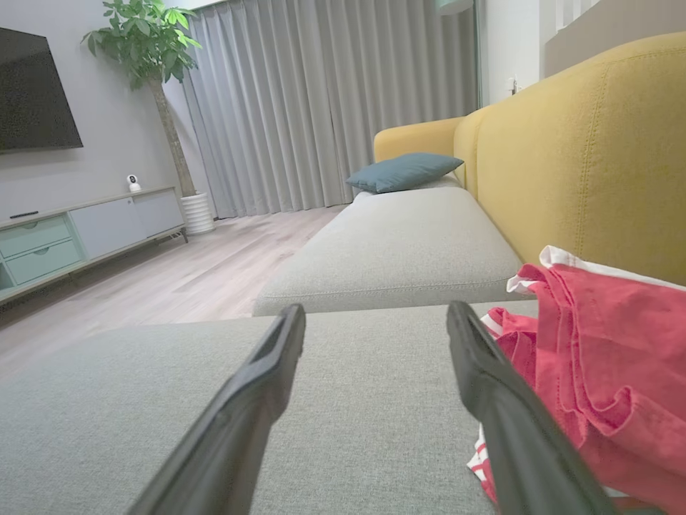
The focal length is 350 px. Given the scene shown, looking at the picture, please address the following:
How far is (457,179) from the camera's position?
194.3 cm

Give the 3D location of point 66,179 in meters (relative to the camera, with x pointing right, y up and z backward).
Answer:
(-1.922, 0.536, -2.600)

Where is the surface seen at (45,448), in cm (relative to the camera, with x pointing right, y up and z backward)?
(-26.8, -17.1, -31.3)

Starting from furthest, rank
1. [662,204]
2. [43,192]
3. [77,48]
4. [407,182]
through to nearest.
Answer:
[77,48] > [43,192] > [407,182] > [662,204]

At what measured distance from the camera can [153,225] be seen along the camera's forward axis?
289.1 cm

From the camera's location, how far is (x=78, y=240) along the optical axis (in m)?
2.288

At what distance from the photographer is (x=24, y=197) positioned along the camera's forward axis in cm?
231.3

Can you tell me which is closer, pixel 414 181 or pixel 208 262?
pixel 414 181

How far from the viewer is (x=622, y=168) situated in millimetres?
449

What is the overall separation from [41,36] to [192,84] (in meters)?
1.594

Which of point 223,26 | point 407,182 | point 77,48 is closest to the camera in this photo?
point 407,182

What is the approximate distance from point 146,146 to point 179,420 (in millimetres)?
3600

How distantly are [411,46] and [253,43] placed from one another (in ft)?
5.146

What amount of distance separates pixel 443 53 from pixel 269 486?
12.676 ft

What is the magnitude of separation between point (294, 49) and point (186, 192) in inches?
68.80

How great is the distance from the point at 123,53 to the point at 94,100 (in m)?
0.499

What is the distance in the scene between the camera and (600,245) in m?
0.487

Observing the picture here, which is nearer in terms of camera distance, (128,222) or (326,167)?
(128,222)

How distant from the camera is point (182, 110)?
3.947 meters

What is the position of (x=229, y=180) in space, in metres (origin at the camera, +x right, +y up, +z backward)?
(-1.281, 0.867, -4.206)

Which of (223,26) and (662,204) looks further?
(223,26)

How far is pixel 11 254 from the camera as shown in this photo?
193.5 cm

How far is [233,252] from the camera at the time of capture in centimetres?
261.7
